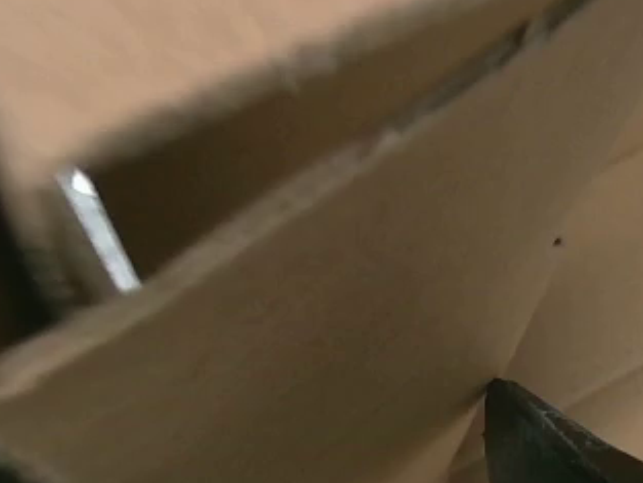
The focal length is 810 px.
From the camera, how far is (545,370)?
0.22 m

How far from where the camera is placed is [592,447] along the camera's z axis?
10.6 cm

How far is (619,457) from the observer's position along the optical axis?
4.04 inches

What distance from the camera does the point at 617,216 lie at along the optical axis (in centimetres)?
24.2

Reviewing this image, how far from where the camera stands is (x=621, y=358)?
22.3cm

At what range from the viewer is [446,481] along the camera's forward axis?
0.21 m

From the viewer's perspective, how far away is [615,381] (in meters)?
0.22

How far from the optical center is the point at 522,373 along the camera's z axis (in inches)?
8.69

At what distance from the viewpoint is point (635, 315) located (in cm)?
22.9
